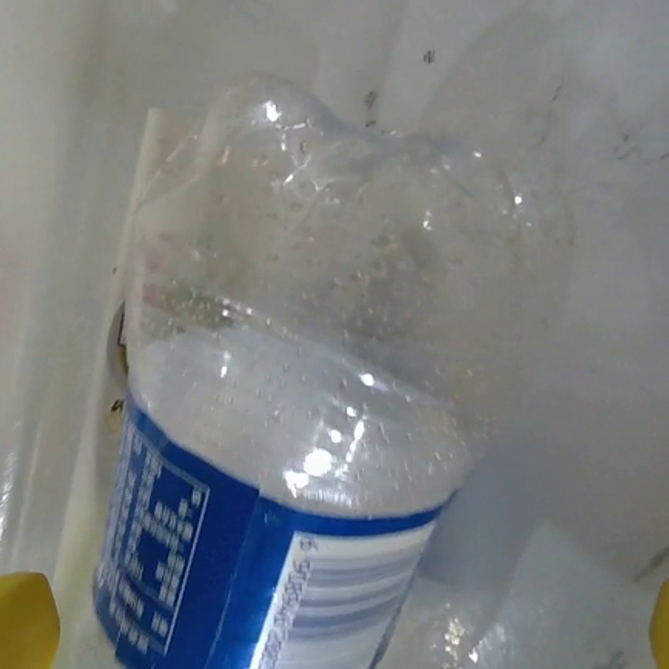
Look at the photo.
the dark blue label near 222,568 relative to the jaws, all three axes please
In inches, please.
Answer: 0.7 in to the left / 0.6 in up / 0.4 in back
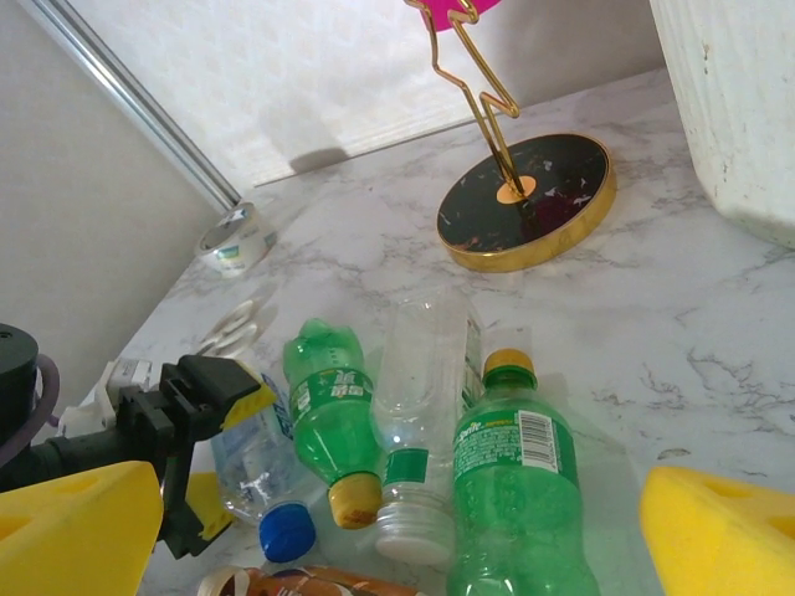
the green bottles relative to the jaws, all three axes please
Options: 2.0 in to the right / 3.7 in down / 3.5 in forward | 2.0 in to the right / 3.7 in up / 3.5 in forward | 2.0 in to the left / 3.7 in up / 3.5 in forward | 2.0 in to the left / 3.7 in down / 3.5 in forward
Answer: 2.0 in to the right / 3.7 in down / 3.5 in forward
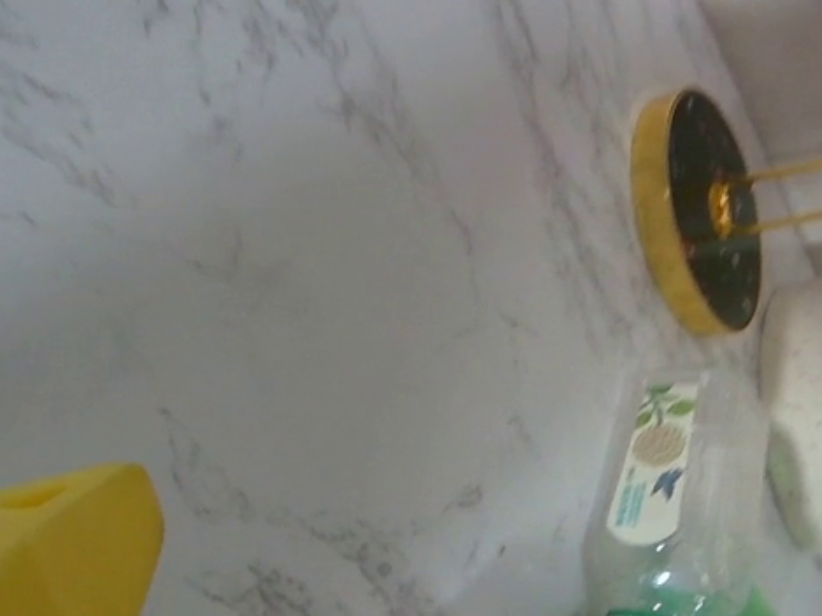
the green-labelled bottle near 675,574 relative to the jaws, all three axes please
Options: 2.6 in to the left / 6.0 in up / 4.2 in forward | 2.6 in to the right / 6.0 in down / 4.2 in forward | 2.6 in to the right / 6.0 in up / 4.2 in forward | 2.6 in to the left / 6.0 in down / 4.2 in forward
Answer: 2.6 in to the right / 6.0 in down / 4.2 in forward
